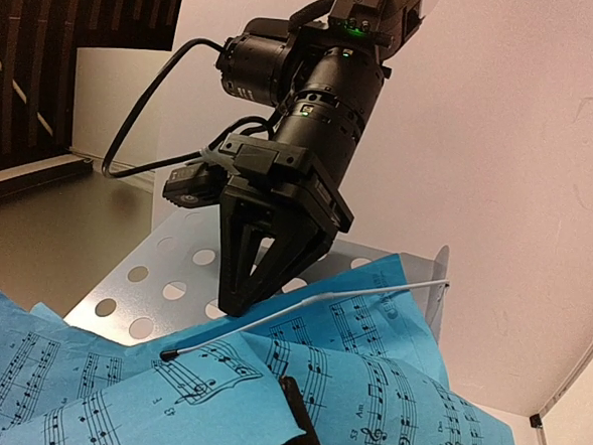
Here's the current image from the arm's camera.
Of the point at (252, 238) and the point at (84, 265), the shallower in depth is the point at (252, 238).
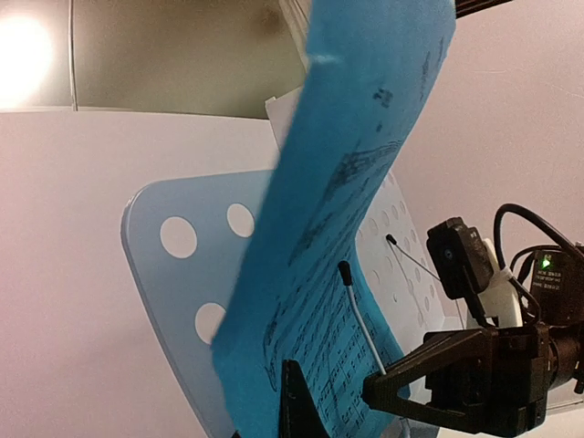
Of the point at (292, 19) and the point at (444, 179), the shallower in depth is the point at (444, 179).
